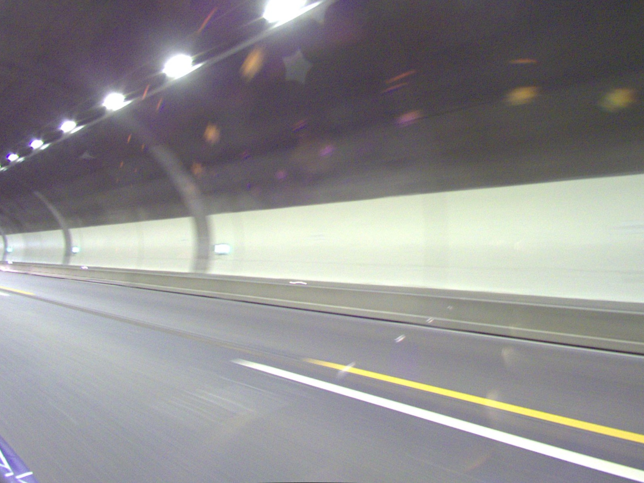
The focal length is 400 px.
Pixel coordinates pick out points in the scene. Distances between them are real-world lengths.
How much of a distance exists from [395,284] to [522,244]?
4.05 metres

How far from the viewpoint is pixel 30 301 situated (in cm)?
1135

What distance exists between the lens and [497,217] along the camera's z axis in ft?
38.4

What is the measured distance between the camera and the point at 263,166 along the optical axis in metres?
16.2

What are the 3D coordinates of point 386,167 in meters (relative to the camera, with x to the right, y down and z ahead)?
(2.11, -2.36, 13.24)

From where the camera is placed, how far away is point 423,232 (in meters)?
13.2

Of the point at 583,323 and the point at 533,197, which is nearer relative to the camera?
the point at 583,323

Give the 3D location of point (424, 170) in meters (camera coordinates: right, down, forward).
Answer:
(3.18, -2.14, 12.57)

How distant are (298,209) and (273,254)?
244 centimetres

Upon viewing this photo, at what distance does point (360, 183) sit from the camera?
14.1 m

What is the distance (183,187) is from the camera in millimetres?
20266

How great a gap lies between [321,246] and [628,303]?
31.6 ft

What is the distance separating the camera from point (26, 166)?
88.5 ft

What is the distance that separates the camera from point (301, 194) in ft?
52.6

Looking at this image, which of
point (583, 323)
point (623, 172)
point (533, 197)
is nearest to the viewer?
point (583, 323)

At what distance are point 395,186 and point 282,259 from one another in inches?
243

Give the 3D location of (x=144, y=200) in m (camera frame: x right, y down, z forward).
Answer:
(-10.40, -2.32, 23.19)

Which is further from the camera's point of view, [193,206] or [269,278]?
[193,206]

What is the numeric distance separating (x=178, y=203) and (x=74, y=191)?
450 inches

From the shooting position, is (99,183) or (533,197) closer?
(533,197)

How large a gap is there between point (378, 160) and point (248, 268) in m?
8.37

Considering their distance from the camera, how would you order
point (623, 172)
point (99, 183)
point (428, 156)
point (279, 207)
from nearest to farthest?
point (623, 172), point (428, 156), point (279, 207), point (99, 183)

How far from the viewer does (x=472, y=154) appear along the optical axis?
11.4 meters
